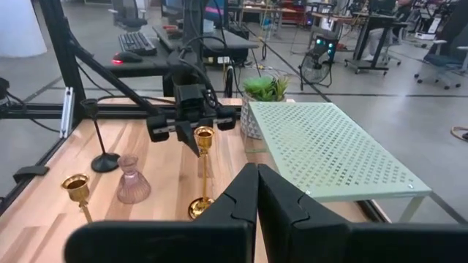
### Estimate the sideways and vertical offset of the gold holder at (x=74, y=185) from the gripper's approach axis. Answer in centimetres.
22.8 cm left; 12.4 cm down

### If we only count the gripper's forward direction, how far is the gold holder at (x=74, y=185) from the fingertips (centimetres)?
approx. 17.8 cm

